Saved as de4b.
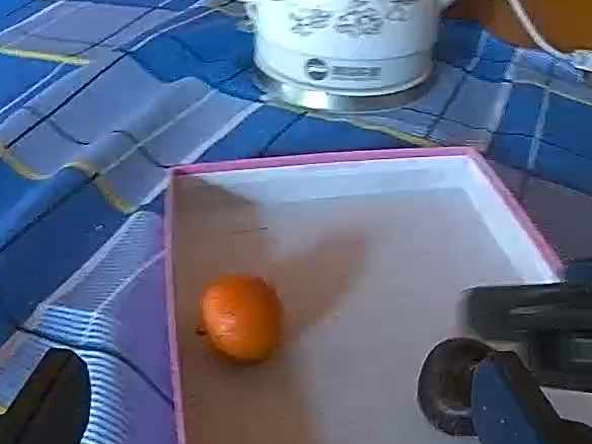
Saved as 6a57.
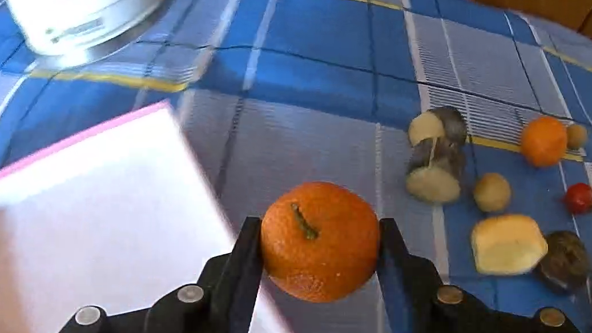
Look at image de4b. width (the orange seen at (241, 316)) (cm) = 3.6
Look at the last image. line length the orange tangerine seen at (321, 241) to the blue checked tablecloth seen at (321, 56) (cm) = 20.4
